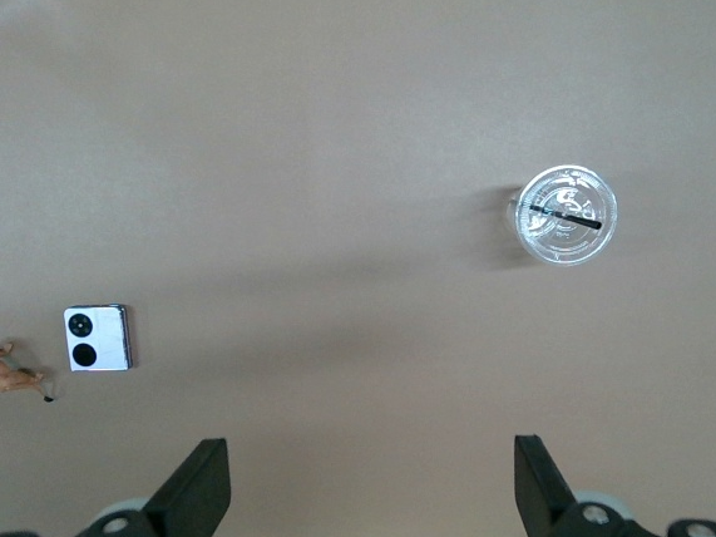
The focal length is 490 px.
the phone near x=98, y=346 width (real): 8.2cm.
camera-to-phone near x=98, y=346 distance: 62.4cm.
